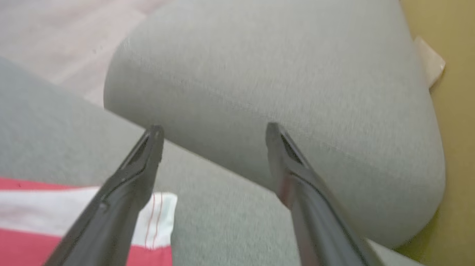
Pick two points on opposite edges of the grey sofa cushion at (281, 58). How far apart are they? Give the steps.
Physical size: about 50.4 cm
Opposite edges: (170, 4), (439, 136)
Size in the image = sqrt((439 - 170)^2 + (136 - 4)^2) = 300 px
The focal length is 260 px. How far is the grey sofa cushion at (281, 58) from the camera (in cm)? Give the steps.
Distance from the camera = focal length * physical size / size in the image = 260 * 50.4 / 300 = 43.7 cm
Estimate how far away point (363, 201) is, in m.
0.35
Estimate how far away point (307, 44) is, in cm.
44.0
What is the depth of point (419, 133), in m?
0.37
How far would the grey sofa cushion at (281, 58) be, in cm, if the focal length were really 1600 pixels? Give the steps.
Distance from the camera = focal length * physical size / size in the image = 1600 * 50.4 / 300 = 268.8 cm
